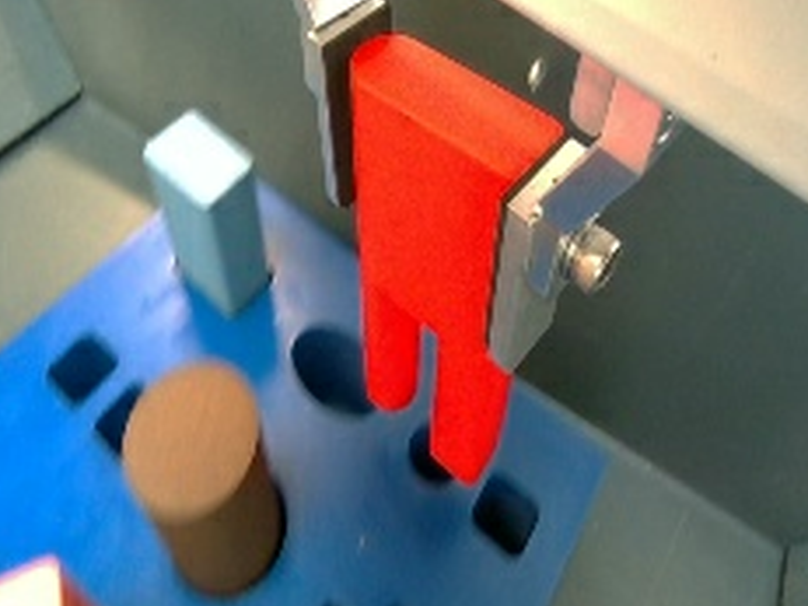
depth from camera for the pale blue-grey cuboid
210mm
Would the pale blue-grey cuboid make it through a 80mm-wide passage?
yes
